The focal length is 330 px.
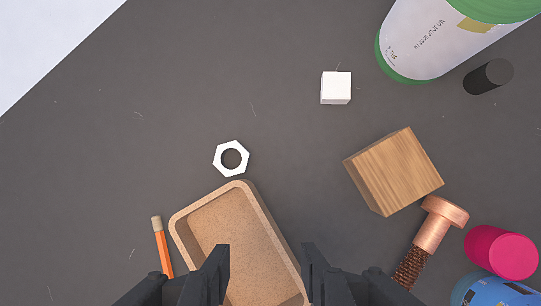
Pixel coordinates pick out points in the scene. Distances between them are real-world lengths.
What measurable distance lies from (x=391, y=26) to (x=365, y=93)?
0.187 ft

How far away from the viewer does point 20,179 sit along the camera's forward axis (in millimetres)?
275

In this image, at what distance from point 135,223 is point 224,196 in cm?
7.8

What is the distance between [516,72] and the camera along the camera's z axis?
0.253 meters

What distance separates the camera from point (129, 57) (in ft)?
0.901

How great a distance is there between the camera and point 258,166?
0.262 m

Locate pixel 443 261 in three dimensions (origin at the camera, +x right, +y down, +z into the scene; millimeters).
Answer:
(132, 83, 249)

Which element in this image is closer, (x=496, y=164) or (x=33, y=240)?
(x=496, y=164)

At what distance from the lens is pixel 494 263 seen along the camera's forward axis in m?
0.214

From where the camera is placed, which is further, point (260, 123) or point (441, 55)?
point (260, 123)

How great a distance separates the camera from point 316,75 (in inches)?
10.36

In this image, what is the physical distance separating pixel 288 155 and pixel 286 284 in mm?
100

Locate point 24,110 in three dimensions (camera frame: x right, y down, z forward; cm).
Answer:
(-21.0, -3.6, 27.9)

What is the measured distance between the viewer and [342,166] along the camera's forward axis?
0.258m

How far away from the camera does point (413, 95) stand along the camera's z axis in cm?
25.7

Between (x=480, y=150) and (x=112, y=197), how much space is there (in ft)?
0.969

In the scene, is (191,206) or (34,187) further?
(34,187)

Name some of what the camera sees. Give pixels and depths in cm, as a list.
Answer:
- pencil [162,246]: 25.7 cm
- cube [393,172]: 21.2 cm
- bolt [429,237]: 22.9 cm
- tray [247,246]: 25.6 cm
- cylinder [501,252]: 21.4 cm
- cap [489,76]: 22.4 cm
